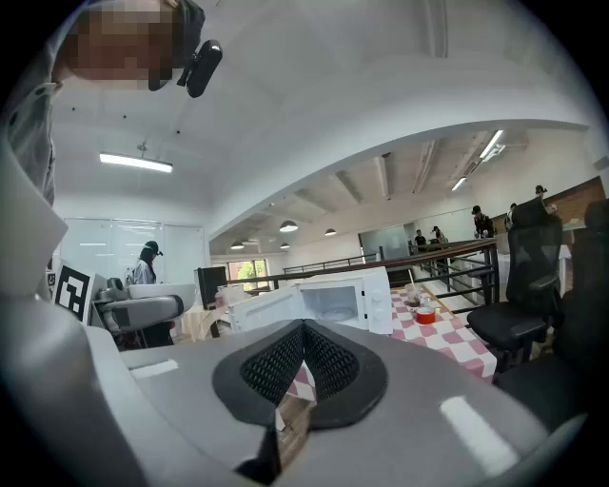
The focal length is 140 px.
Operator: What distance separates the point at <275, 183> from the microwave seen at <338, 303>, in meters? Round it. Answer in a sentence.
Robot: A straight line from the point at <275, 183> to the microwave seen at <338, 303> would be 1.9 metres long.
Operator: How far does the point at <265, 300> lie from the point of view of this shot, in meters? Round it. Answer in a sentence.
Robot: In this image, the depth of the point at <265, 300> is roughly 0.6 metres.
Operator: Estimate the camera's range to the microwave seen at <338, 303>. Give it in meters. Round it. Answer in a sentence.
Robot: The distance from the camera to the microwave seen at <338, 303> is 0.9 metres.
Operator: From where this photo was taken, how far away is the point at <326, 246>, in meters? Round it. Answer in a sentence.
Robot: The point at <326, 246> appears at a camera distance of 6.9 metres.
